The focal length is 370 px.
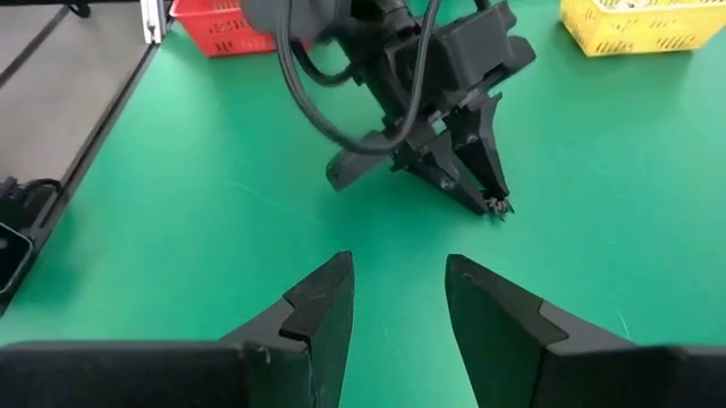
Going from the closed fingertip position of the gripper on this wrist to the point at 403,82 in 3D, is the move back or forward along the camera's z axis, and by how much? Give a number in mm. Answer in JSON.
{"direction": "forward", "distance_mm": 125}

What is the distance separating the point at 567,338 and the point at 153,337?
0.26 m

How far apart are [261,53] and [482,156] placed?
11.84 inches

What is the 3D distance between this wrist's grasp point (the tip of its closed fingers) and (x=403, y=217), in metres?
0.18

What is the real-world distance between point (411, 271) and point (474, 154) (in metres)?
0.10

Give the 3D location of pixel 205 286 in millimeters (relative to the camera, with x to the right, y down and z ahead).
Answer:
(-114, 57, 257)

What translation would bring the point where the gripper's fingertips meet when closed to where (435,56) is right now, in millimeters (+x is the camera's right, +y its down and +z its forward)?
(27, -103, 98)

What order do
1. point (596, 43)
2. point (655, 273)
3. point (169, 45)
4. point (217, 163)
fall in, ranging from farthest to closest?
point (169, 45)
point (596, 43)
point (217, 163)
point (655, 273)

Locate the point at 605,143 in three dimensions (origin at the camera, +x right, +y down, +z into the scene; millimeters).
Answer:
(215, -56, 329)

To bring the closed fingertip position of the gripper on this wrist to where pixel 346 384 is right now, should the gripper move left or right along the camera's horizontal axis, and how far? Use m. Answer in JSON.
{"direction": "left", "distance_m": 0.023}

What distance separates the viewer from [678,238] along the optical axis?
0.879 ft

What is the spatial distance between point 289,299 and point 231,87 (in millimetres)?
379

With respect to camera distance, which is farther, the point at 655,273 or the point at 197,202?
the point at 197,202

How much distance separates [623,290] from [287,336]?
264 millimetres

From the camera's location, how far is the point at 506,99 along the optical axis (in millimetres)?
371

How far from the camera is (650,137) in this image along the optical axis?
33.2 cm

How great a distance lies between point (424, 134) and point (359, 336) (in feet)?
0.47

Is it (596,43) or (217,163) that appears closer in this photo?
(217,163)

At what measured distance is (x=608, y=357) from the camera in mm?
42

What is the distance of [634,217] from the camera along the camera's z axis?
0.28 m

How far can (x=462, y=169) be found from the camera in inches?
11.69

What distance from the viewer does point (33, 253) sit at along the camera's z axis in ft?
0.90

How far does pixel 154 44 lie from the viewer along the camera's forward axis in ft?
1.49

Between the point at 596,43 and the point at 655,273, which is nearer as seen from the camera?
the point at 655,273

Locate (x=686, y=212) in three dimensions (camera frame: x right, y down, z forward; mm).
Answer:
(248, 6, 281)

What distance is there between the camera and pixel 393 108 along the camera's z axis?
0.25 m

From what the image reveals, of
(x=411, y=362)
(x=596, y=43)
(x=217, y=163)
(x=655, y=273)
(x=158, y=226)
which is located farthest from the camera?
(x=596, y=43)
